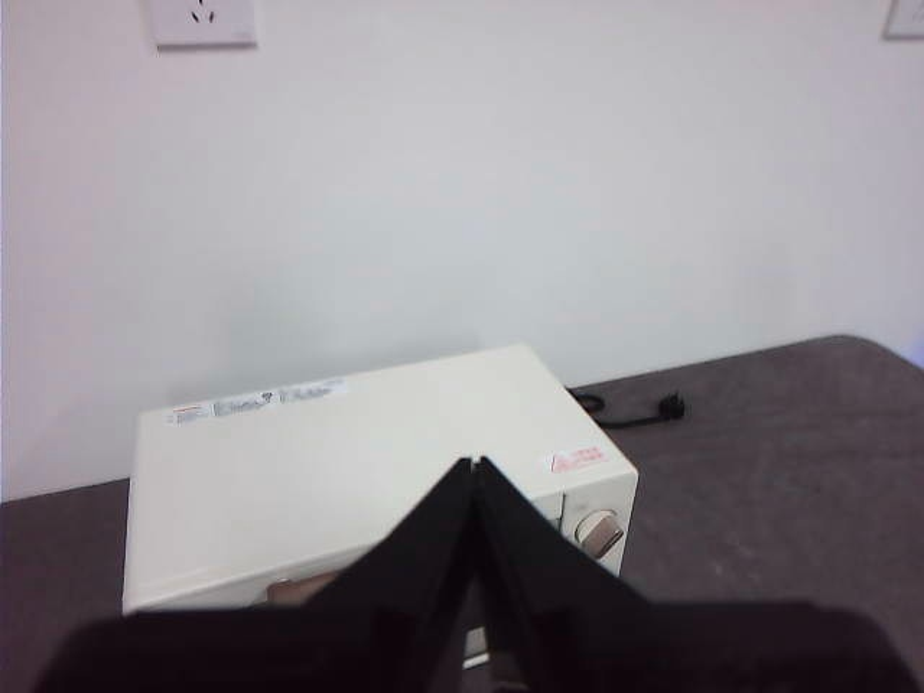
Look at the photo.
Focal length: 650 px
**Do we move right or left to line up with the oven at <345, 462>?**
Left.

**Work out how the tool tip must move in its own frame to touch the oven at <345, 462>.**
Left 9.8 centimeters / down 18.7 centimeters / forward 33.4 centimeters.

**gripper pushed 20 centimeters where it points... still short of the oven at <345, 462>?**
Yes.

